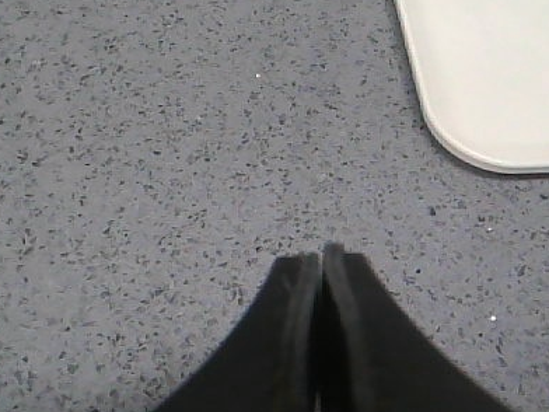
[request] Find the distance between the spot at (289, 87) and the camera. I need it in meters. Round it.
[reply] 0.31m from the camera.
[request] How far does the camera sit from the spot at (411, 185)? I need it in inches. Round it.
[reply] It's roughly 11in from the lens.
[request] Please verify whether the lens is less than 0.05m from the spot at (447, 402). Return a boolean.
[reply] False
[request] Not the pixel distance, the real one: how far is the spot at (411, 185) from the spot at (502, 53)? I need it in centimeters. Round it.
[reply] approx 9cm
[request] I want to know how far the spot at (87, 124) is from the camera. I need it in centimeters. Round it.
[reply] 29cm or so.
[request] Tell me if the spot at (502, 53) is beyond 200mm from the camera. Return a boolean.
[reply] True
